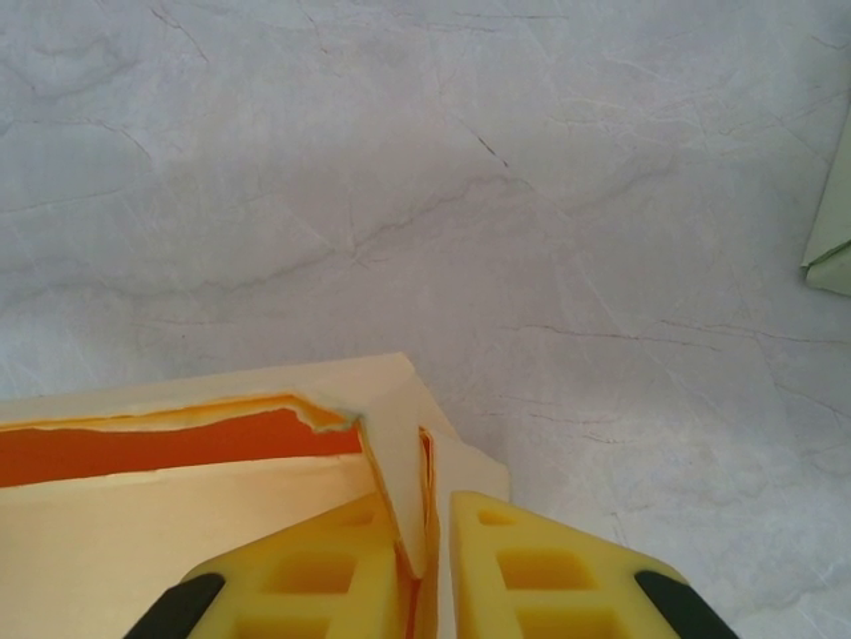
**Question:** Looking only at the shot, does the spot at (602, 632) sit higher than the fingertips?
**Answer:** No.

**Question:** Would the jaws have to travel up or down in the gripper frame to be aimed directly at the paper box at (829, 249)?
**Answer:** Up.

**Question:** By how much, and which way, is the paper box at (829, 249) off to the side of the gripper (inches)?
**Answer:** Right by 4.7 in.

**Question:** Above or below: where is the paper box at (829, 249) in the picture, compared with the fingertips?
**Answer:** Above.

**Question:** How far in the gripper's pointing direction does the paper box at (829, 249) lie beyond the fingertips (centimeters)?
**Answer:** 7.9 cm.

